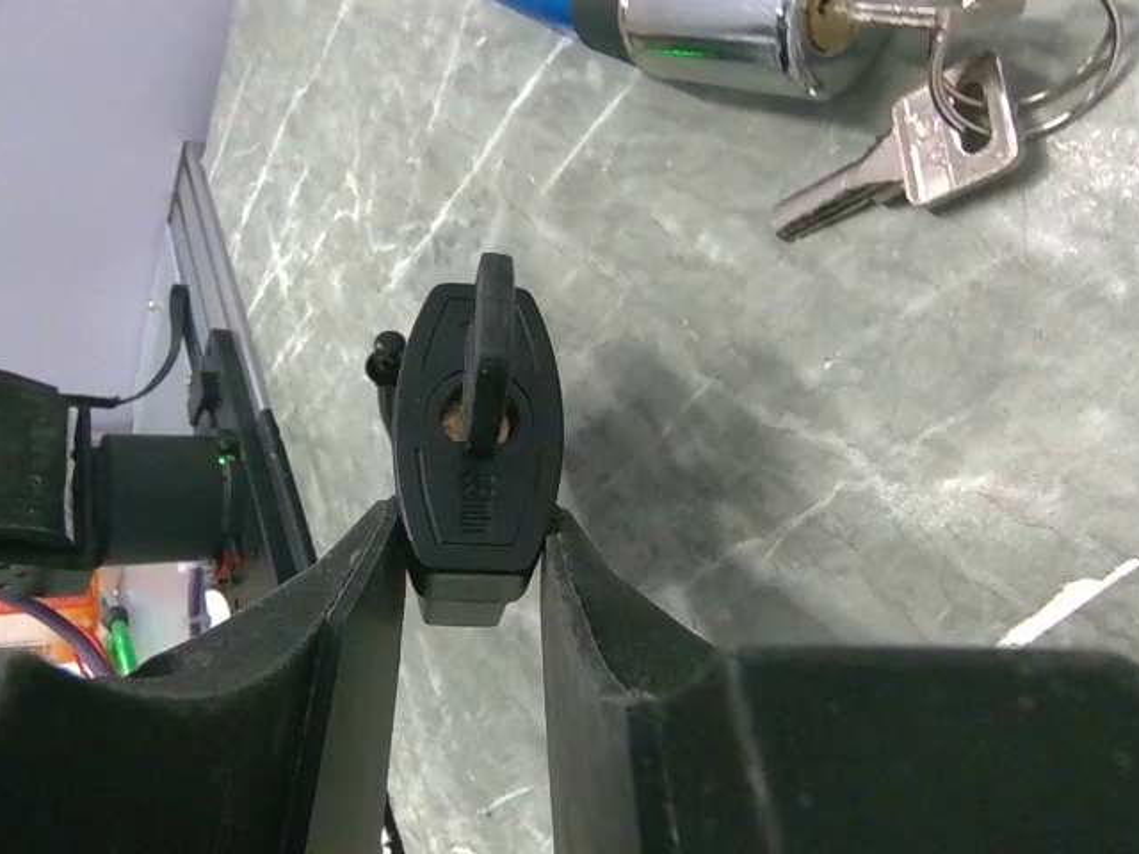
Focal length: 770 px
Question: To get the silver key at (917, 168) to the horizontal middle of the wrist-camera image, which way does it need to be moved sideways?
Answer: Left

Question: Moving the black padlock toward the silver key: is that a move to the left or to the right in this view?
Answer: Right

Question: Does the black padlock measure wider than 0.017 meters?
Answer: Yep

